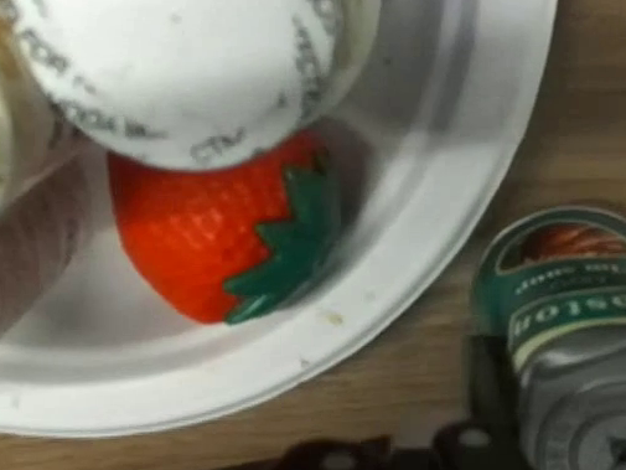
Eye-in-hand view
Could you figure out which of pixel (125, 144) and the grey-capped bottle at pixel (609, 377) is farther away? the grey-capped bottle at pixel (609, 377)
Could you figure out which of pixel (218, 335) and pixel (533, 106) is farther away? pixel (218, 335)
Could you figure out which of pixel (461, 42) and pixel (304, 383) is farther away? pixel (304, 383)
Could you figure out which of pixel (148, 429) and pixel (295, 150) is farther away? pixel (148, 429)
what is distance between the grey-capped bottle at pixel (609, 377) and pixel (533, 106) I'd say 6.0 centimetres.
